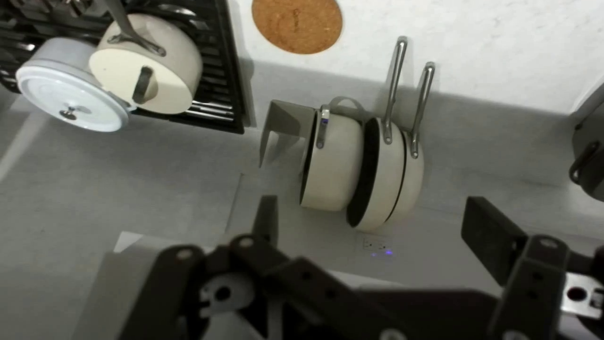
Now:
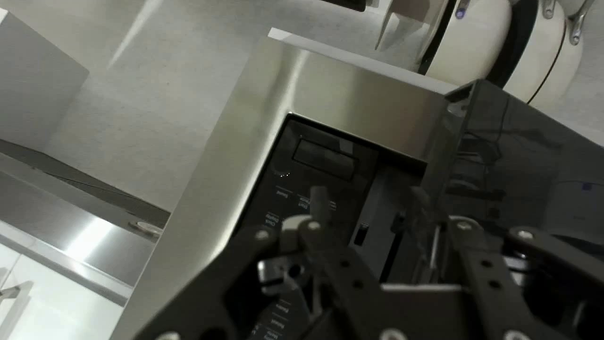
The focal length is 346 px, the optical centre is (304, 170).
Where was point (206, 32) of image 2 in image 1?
[84, 168]
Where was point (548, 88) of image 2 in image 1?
[404, 195]
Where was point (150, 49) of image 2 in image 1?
[18, 195]
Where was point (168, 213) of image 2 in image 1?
out of view
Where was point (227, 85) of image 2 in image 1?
[113, 222]
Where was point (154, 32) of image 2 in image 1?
[22, 175]
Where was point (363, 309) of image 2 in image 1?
on the gripper
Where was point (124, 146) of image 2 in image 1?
out of view
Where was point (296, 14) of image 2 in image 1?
[180, 140]
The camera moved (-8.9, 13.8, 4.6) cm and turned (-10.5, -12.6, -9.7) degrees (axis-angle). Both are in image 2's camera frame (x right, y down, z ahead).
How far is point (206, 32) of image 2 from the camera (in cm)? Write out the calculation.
Same point in image 1: (84, 168)
Lens distortion: small
Corrected for the turn = (84, 168) rotated by (10.5, 12.6, 9.7) degrees = (183, 79)
Shift in y = 79 − 32 = 47 px
Pixels from centre = 79 − 170 = -91 px
Depth = (focal length × move down − pixels from centre × move ahead) / shift = (346 × 13.8 − (-91) × 4.6) / 47 = (4774.8 − (-418.6)) / 47 = 5193.4 / 47 = 110.5 cm
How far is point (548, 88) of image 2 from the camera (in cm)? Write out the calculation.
Same point in image 1: (404, 195)
Lens distortion: small
Corrected for the turn = (404, 195) rotated by (10.5, 12.6, 9.7) degrees = (492, 156)
Shift in y = 156 − 88 = 68 px
Pixels from centre = 156 − 170 = -14 px
Depth = (focal length × move down − pixels from centre × move ahead) / shift = (346 × 13.8 − (-14) × 4.6) / 68 = (4774.8 − (-64.4)) / 68 = 4839.2 / 68 = 71.2 cm
